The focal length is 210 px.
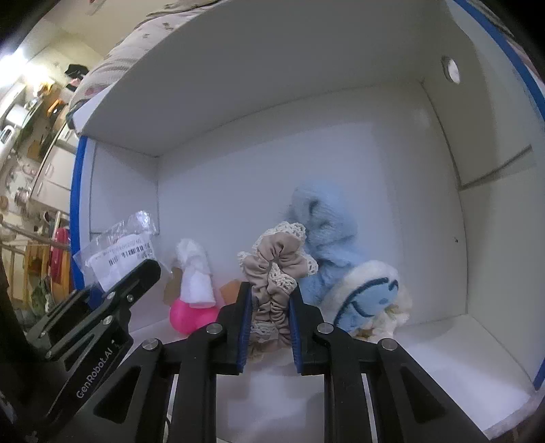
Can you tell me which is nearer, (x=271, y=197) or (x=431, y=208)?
(x=431, y=208)

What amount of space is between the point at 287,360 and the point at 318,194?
0.137m

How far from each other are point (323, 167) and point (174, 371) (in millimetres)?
166

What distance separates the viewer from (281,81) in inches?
5.56

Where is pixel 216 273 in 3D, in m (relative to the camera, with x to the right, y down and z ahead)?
(-0.054, 0.036, 0.200)

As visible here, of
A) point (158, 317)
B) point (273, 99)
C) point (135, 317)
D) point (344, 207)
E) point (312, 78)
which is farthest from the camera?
point (158, 317)

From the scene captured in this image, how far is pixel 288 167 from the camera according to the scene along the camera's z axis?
172mm

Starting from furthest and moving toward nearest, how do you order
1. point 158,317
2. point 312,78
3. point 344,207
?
1. point 158,317
2. point 312,78
3. point 344,207

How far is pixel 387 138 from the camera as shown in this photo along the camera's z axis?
0.138 m

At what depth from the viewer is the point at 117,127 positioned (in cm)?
15.1

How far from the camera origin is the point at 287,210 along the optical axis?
0.566 ft

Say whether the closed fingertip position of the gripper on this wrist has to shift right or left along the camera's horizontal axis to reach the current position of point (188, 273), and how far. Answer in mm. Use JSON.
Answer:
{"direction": "left", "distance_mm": 77}

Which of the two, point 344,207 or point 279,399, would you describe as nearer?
point 344,207

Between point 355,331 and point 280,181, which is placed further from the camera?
point 280,181

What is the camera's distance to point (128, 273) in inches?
4.78

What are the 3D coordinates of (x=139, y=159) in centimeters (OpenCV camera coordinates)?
(-16.6, -9.6, 21.4)

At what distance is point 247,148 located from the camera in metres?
0.188

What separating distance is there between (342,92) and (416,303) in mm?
190

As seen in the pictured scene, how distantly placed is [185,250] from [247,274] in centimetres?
9.9

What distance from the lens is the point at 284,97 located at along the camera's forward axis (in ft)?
0.538

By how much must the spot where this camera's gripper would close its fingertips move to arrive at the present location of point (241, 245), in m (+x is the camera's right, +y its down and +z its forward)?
(-0.028, -0.028, 0.060)

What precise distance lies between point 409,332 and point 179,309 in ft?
0.645

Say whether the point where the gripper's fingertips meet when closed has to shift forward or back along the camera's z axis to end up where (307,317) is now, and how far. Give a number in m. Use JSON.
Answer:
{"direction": "back", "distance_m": 0.043}

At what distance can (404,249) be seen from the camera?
0.446 ft

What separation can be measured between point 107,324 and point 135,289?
44 millimetres

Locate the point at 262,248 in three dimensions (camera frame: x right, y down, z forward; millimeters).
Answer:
(-5, 6, 112)

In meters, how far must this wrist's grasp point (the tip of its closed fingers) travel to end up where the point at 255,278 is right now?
0.025
